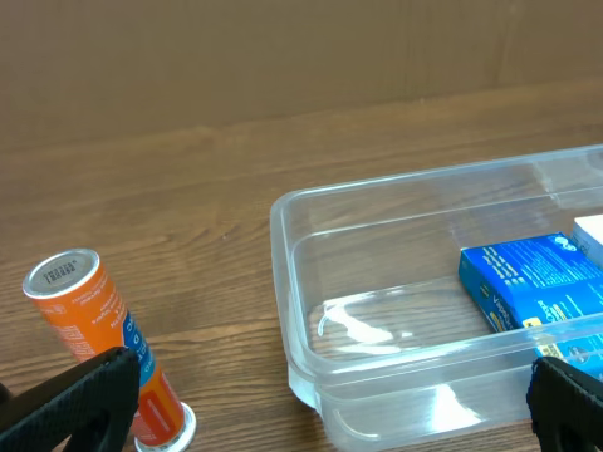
The distance from the camera to the surface at <327, 133> comes out to 54 centimetres.
The distance from the camera to the surface at <29, 222> comes out to 45 centimetres.
The distance from the camera to the surface at <18, 294> comes out to 36 centimetres.
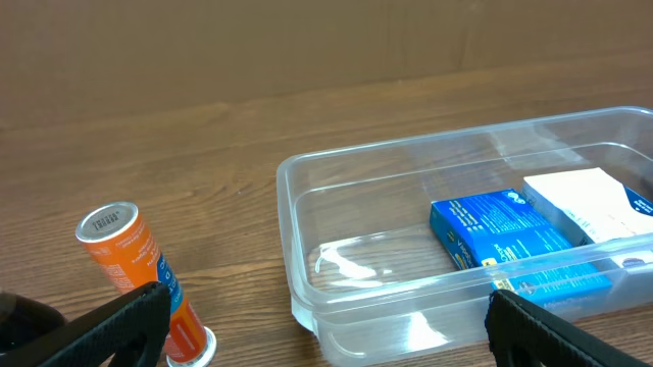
The distance from the camera to the surface at <141, 137> comes out to 51 centimetres.
The distance from the camera to the surface at <268, 326> comes out to 25 centimetres.
The distance from the camera to the surface at <601, 208> comes out to 26 centimetres.
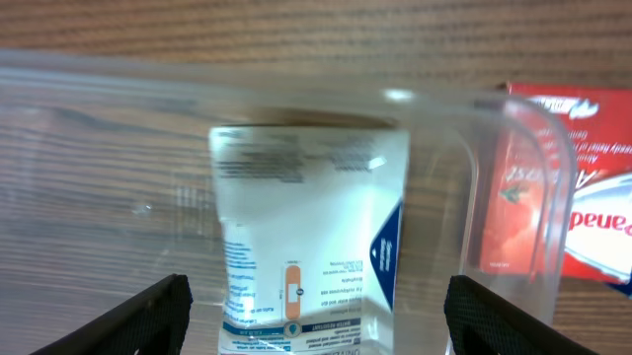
The distance from the camera to the surface at <588, 132> comes out to 14 centimetres.
The distance from the camera to the surface at <327, 231> comes out to 13 centimetres.
The distance from the camera to the surface at <617, 226> comes out to 14 centimetres.
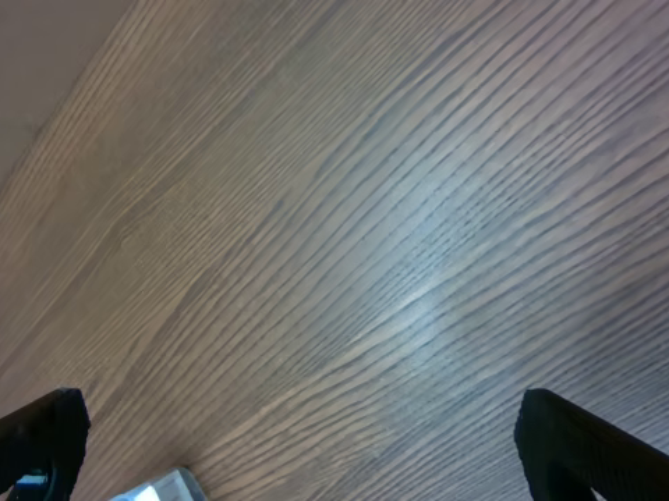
The distance from the camera to the surface at <73, 189> comes out to 44 centimetres.
The distance from the camera to the surface at <335, 170> comes out to 34 centimetres.
The distance from the camera to the surface at <567, 345> comes out to 29 centimetres.
